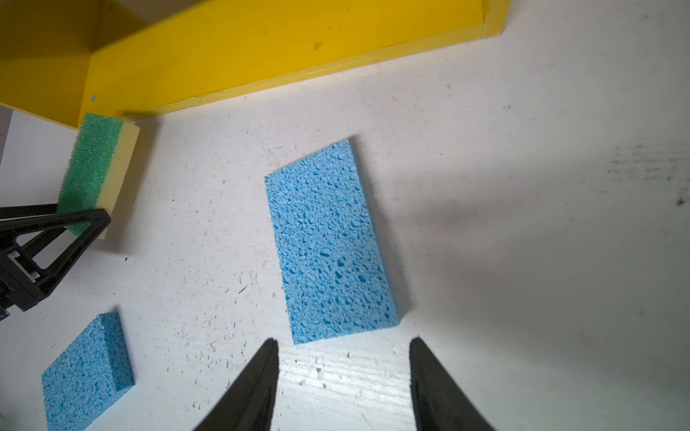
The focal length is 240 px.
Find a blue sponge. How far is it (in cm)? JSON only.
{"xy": [339, 297], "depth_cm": 15.8}
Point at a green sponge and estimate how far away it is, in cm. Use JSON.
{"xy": [106, 138], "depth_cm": 24.3}
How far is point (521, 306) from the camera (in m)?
0.133
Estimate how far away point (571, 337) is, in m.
0.124
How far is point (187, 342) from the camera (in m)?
0.219
